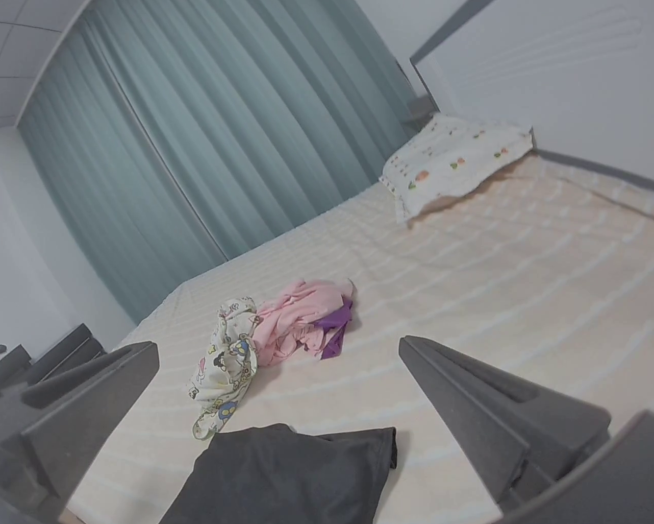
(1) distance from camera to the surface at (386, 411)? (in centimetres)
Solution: 35.6 centimetres
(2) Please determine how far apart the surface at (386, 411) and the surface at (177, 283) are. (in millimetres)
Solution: 2240 millimetres
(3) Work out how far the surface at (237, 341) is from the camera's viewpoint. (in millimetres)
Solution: 532 millimetres
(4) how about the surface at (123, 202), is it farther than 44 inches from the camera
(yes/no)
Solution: Yes
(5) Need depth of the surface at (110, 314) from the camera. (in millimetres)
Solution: 2235 millimetres
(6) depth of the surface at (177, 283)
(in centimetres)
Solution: 211.3 centimetres
